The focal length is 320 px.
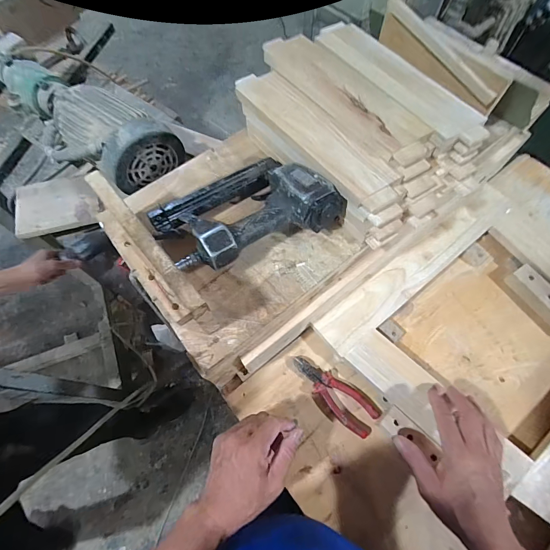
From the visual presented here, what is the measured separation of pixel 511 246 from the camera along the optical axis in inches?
23.30

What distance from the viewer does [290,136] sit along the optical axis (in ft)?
1.496

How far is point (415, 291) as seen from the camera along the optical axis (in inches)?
22.21

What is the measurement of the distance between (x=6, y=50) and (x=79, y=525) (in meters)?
1.524

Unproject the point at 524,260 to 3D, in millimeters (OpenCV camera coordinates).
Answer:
(455, -27, 585)

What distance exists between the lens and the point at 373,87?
0.464m

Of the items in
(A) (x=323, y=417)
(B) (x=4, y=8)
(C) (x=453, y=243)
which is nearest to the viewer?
(A) (x=323, y=417)

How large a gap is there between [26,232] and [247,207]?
617mm

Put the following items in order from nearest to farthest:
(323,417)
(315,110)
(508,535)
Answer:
(508,535) → (315,110) → (323,417)

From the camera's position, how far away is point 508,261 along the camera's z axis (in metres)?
0.597

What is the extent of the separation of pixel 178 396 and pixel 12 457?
2.267 feet

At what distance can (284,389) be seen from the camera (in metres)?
0.533

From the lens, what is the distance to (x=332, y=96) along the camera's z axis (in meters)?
0.461

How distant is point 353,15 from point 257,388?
3.164ft

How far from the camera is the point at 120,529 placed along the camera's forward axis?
1.169 meters

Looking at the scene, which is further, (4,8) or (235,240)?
(4,8)

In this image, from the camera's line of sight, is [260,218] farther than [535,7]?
No

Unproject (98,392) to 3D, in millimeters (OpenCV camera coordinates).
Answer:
(-596, 397, 1085)

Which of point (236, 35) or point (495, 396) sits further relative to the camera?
point (236, 35)

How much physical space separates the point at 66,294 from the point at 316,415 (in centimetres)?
145.6

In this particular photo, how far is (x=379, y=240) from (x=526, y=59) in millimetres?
1409

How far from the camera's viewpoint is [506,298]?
583 millimetres

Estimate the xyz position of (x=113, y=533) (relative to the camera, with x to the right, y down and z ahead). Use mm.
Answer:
(-587, 939, 1166)
